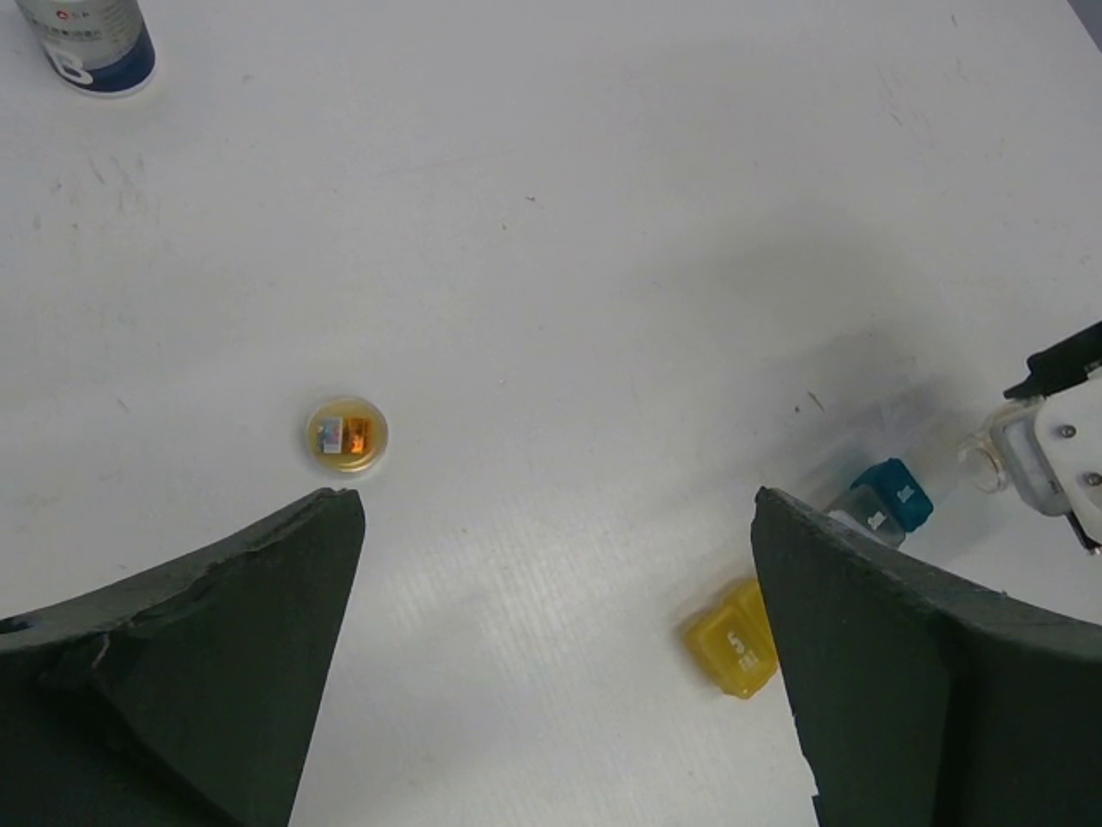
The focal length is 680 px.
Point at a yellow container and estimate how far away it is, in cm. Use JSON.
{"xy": [729, 641], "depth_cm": 33.7}
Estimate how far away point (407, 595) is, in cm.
32.5
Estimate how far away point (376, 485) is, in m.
0.336
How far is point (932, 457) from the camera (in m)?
0.435
